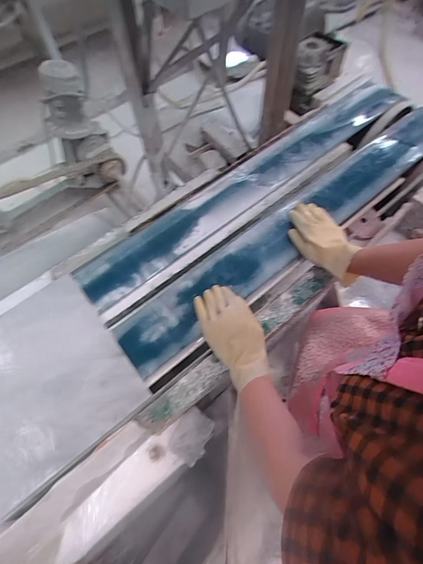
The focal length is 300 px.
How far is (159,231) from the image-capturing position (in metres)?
0.654

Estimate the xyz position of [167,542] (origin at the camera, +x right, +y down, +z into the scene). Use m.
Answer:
(-0.148, 0.874, 1.012)

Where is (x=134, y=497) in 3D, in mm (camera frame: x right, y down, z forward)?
(-124, 345, 484)

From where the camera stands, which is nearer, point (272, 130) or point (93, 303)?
point (93, 303)

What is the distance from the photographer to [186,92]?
6.575ft

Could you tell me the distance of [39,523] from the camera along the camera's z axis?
1.452ft

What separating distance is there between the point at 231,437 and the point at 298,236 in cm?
38.9

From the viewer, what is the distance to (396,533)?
0.452 feet

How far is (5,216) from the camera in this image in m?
1.410

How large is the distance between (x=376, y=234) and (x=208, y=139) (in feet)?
2.126

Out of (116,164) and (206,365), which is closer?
(206,365)

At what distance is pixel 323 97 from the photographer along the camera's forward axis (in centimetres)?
89.7

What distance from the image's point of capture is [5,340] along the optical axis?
0.547 meters

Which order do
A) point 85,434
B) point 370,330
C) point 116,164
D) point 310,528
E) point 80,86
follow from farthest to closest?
point 116,164 → point 80,86 → point 370,330 → point 85,434 → point 310,528

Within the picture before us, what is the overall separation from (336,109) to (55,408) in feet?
3.167

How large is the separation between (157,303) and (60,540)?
1.285 feet

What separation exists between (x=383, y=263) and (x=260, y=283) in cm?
21.0

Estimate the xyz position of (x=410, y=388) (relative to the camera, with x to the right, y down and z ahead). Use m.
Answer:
(0.137, 0.073, 0.208)

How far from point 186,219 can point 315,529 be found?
0.566 m

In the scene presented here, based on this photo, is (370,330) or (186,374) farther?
(370,330)

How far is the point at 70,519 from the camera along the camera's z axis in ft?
1.532

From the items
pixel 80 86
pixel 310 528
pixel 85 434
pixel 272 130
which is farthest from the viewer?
pixel 80 86

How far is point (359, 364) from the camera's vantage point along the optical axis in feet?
0.927
